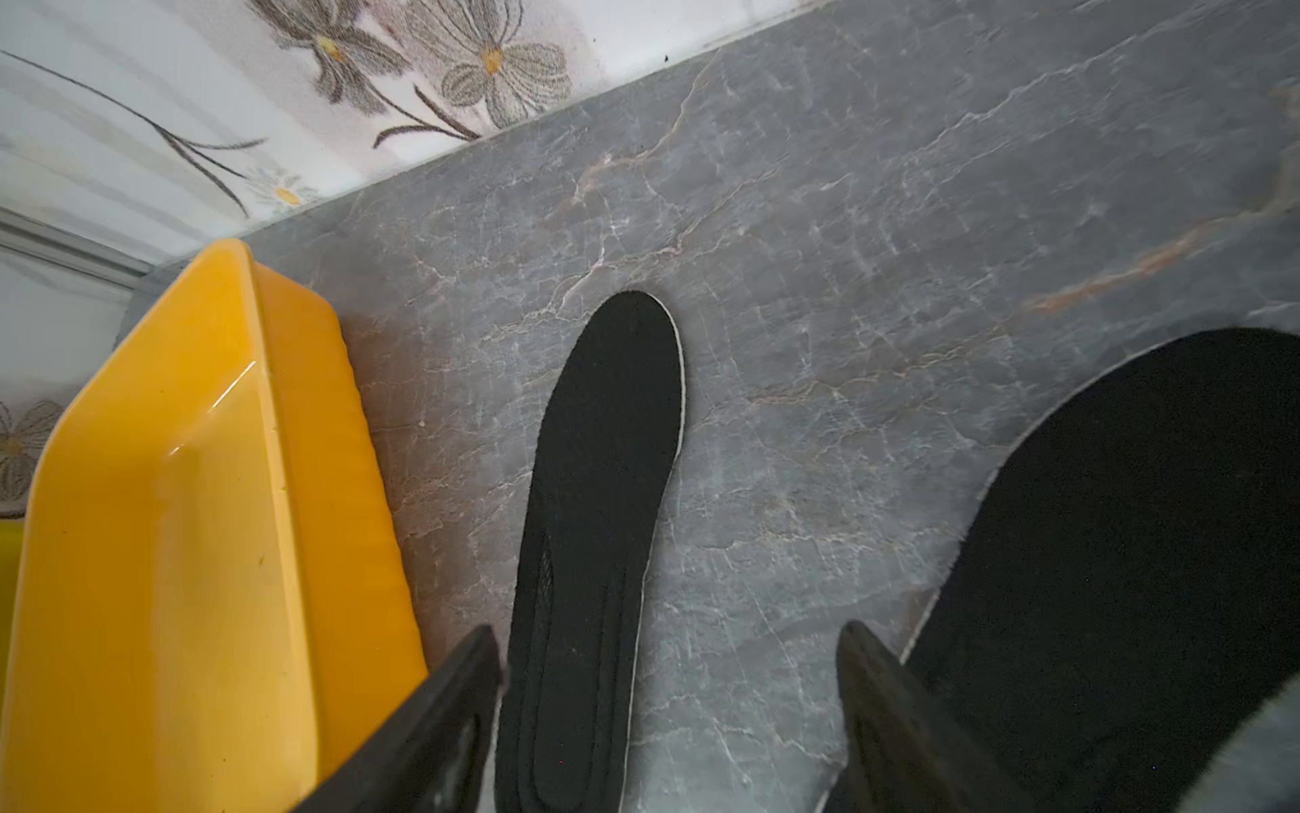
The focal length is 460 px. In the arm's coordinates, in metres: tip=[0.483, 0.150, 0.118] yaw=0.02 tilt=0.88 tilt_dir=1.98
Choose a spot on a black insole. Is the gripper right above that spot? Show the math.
Black insole: at (611, 421)
Where the gripper would land: (769, 613)
Gap right in the picture ≈ -0.069 m
Gap up in the picture ≈ 0.079 m
Picture right, in the arm's axes = (cos(yaw), sin(yaw)) = (cos(0.02), sin(0.02)) = (1.000, 0.020)
Picture up, in the arm's axes = (-sin(yaw), cos(yaw)) = (-0.020, 1.000)
Move = gap right × picture right + gap up × picture up = -0.069 × (1.000, 0.020) + 0.079 × (-0.020, 1.000) = (-0.071, 0.078) m
New position = tip + move = (0.483, 0.150) + (-0.071, 0.078) = (0.412, 0.228) m
Length of the move = √((-0.071)² + 0.078²) = 0.105 m
Lined up (within 0.02 m)? 0.105 ≥ 0.02, so no
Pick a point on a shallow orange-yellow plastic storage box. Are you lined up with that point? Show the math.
Shallow orange-yellow plastic storage box: at (214, 653)
Where the gripper would land: (769, 613)
Gap right in the picture ≈ -0.375 m
Gap up in the picture ≈ -0.039 m
Picture right, in the arm's axes = (cos(yaw), sin(yaw)) = (cos(0.02), sin(0.02)) = (1.000, 0.020)
Picture up, in the arm's axes = (-sin(yaw), cos(yaw)) = (-0.020, 1.000)
Move = gap right × picture right + gap up × picture up = -0.375 × (1.000, 0.020) + (-0.039) × (-0.020, 1.000) = (-0.374, -0.046) m
New position = tip + move = (0.483, 0.150) + (-0.374, -0.046) = (0.109, 0.104) m
Length of the move = √((-0.374)² + (-0.046)²) = 0.377 m
Lined up (within 0.02 m)? 0.377 ≥ 0.02, so no
